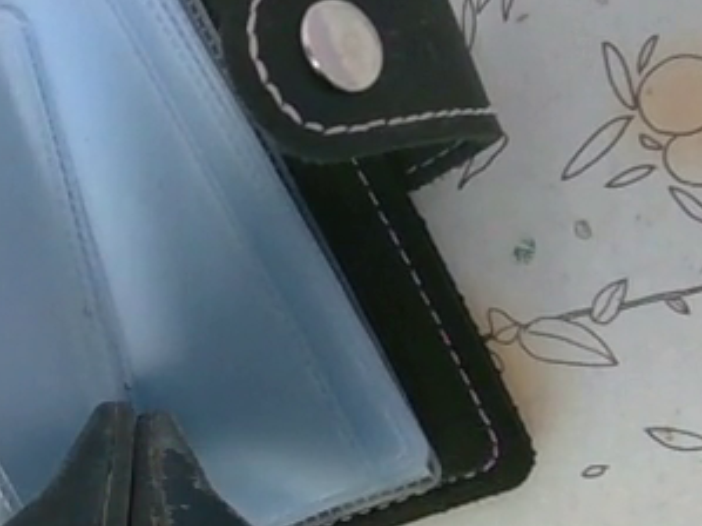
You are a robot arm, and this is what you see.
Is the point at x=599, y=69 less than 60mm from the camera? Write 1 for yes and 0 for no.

0

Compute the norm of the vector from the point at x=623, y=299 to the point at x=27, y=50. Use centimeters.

around 8.8cm

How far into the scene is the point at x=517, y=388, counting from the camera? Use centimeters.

around 14.2cm

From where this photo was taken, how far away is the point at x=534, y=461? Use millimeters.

around 142mm

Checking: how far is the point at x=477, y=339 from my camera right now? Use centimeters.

around 13.9cm

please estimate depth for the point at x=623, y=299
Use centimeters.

around 13.8cm

